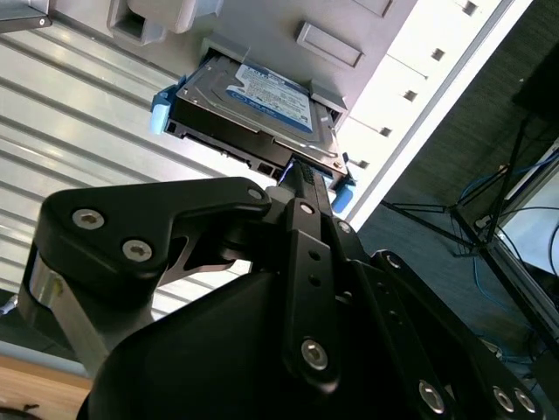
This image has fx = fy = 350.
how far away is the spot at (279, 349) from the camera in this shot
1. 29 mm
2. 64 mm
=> 2. 64 mm
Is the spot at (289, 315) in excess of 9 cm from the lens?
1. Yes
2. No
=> 2. No
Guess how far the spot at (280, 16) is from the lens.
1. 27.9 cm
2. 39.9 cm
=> 1. 27.9 cm
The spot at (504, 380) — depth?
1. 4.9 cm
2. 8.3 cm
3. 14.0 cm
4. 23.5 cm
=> 2. 8.3 cm
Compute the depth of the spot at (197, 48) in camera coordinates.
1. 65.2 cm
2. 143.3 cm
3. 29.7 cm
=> 3. 29.7 cm
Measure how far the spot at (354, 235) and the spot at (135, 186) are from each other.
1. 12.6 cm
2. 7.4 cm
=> 2. 7.4 cm
